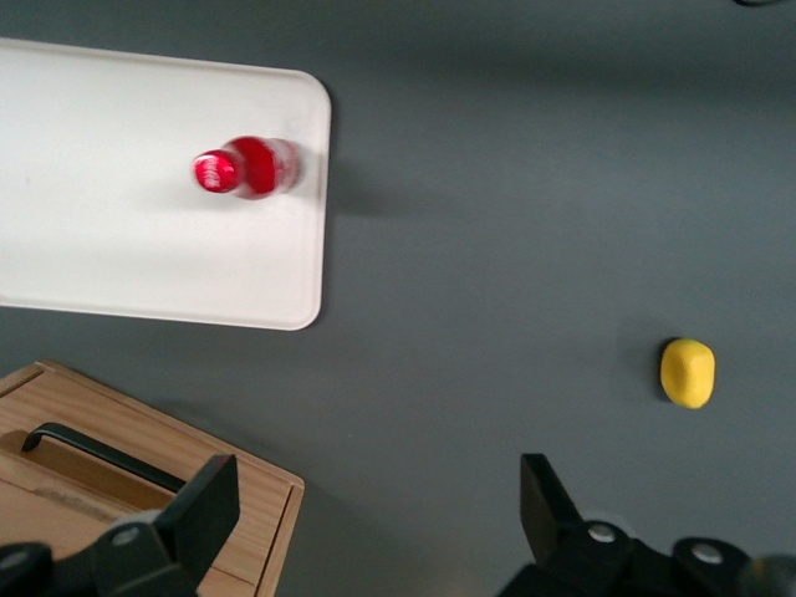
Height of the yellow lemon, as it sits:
48 mm
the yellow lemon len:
77 mm
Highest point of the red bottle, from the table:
185 mm
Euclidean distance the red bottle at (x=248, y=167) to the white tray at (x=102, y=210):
257 mm
